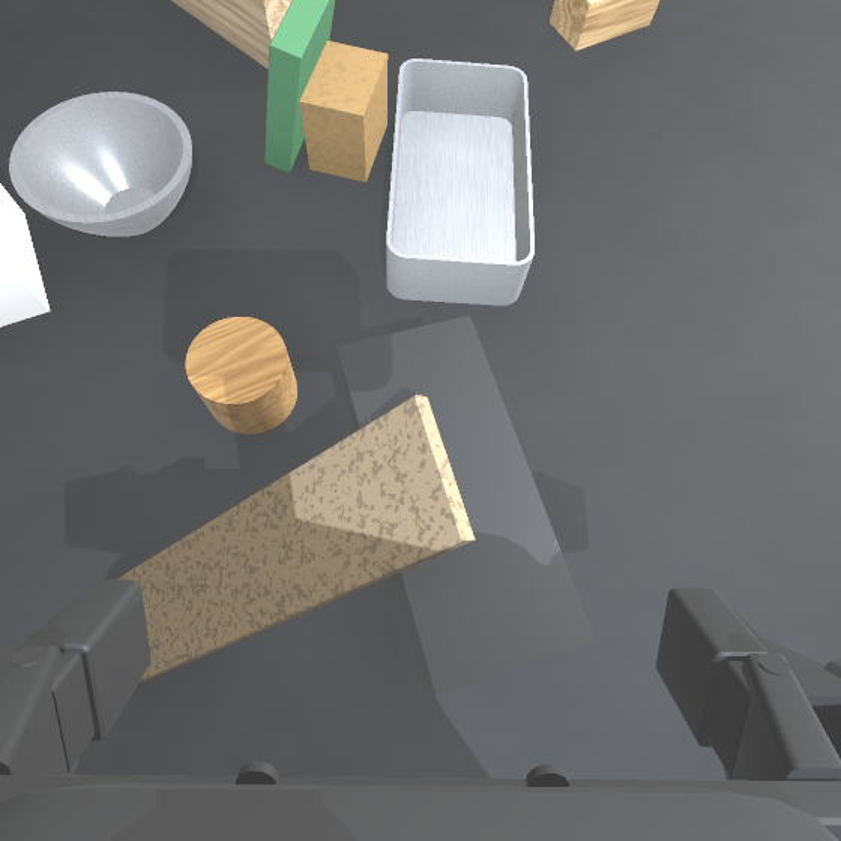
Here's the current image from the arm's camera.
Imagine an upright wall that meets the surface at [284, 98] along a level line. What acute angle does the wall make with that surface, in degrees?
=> 0
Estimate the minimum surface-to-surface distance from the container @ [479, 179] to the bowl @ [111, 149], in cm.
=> 10.7
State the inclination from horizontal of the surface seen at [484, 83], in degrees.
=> 90
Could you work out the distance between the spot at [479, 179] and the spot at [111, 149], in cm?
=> 22.0
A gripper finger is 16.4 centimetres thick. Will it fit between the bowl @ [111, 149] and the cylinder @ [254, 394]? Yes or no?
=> No
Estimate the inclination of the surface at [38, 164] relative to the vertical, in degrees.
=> 25
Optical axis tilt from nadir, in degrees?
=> 23
